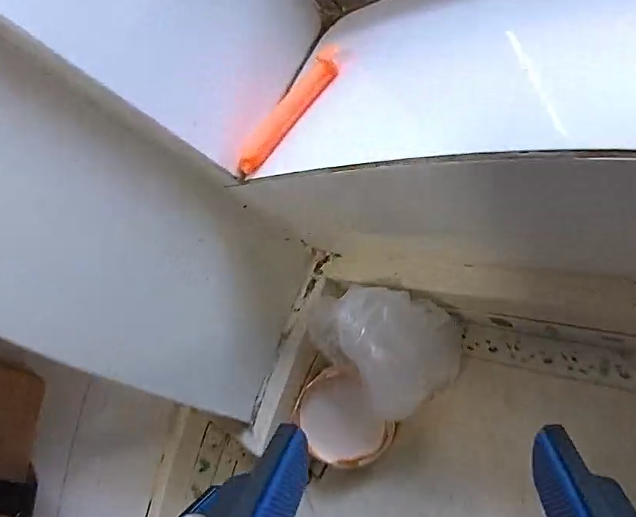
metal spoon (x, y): not visible
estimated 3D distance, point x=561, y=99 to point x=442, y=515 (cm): 18.1
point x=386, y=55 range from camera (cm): 17.7
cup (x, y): x=340, y=422
